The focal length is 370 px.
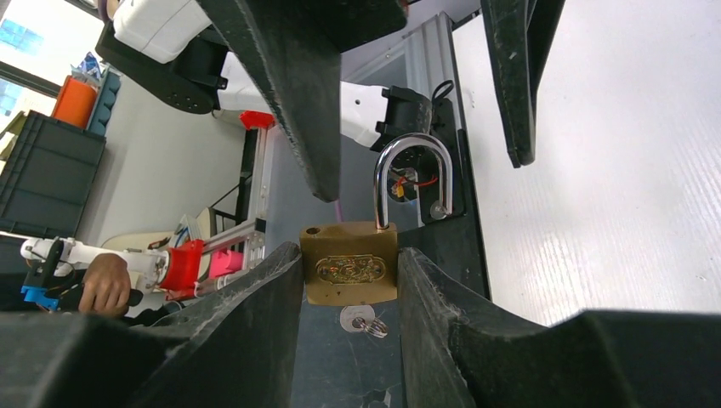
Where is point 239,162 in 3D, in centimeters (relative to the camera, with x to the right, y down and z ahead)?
(-85.3, -28.4, 263.9)

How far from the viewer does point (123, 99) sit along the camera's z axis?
2172 mm

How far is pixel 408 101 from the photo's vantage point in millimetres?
452

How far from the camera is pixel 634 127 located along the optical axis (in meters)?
0.394

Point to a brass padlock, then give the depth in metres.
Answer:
(349,263), 0.133 metres

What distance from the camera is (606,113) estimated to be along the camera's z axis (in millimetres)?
417

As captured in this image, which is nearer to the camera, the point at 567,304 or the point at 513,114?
the point at 513,114

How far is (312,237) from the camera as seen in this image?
0.429 ft

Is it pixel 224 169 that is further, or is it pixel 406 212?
pixel 224 169

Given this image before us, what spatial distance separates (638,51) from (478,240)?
0.284 metres

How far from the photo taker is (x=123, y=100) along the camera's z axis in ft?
7.117

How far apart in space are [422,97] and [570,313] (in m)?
0.296

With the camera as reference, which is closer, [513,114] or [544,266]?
[513,114]

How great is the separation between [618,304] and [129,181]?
90.05 inches

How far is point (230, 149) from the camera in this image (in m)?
2.615

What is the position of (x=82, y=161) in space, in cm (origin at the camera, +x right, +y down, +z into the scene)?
(-139.9, -20.5, 184.6)

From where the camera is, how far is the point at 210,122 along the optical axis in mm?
2558

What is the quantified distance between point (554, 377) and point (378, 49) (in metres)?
0.777

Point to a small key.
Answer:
(357, 321)
